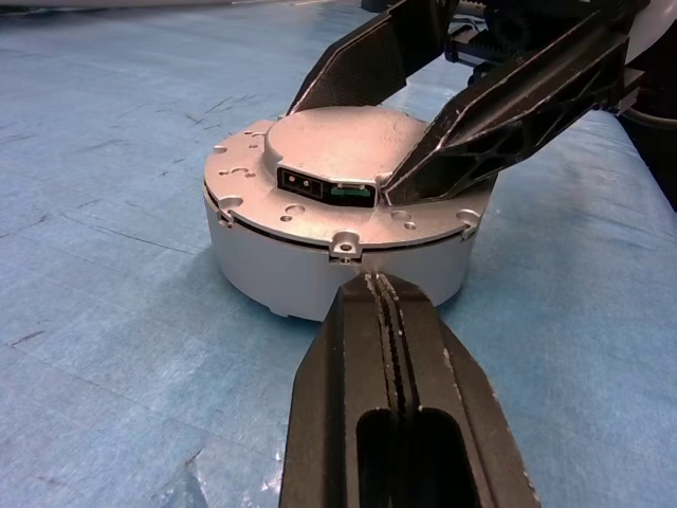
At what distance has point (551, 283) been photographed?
0.148m

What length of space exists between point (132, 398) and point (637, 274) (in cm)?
17.5

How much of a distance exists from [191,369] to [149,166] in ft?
0.410

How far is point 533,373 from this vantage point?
11.4 cm

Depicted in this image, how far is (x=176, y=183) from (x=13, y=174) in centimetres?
6.8

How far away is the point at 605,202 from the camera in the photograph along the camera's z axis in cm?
20.6

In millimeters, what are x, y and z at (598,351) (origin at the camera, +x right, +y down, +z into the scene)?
(77, 28, 123)

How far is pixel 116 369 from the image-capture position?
0.102 m

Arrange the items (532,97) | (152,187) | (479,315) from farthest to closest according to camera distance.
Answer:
(152,187) > (479,315) > (532,97)

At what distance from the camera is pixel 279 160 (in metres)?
0.120

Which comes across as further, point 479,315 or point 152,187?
point 152,187

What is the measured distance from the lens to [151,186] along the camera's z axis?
17.8cm

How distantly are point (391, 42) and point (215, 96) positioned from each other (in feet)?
0.578

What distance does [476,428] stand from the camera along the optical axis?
5.6 cm

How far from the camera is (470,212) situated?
0.113 metres

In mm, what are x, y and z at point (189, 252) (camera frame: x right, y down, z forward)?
(-51, -2, 144)

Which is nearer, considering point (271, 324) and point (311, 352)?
point (311, 352)

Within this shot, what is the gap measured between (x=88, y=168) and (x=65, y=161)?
0.046ft

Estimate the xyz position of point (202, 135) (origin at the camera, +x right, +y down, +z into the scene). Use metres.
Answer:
(-0.075, -0.067, 0.229)

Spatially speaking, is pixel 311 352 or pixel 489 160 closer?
pixel 311 352

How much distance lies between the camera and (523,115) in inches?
3.88

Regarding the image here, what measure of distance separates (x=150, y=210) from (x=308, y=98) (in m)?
0.076

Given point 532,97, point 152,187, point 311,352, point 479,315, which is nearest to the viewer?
point 311,352
